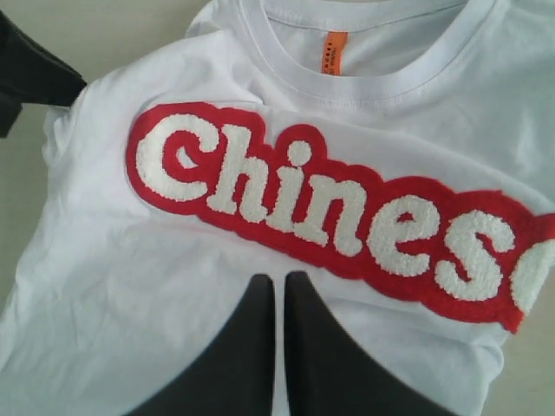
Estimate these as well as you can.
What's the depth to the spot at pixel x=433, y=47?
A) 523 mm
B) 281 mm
B) 281 mm
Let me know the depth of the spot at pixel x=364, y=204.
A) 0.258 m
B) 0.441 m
A) 0.258 m
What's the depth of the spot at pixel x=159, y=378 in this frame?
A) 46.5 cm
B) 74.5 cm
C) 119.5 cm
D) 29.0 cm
D) 29.0 cm
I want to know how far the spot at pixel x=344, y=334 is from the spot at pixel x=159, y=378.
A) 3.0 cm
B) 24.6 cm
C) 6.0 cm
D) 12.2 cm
B) 24.6 cm
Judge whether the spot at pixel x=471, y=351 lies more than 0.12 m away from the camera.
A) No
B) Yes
B) Yes
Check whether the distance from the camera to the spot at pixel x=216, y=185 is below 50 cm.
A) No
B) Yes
B) Yes
